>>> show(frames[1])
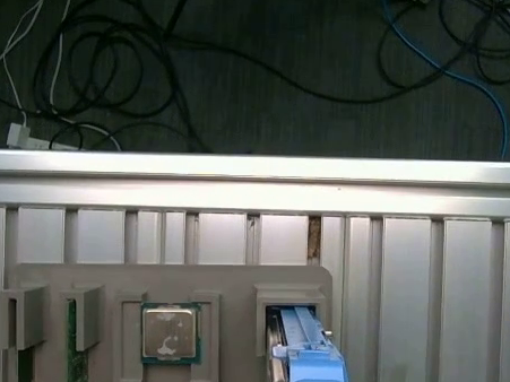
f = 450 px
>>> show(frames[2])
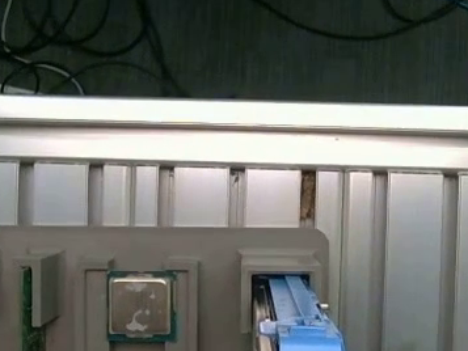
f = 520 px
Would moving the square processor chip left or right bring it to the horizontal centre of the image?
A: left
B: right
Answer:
B
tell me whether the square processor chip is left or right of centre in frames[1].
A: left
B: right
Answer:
A
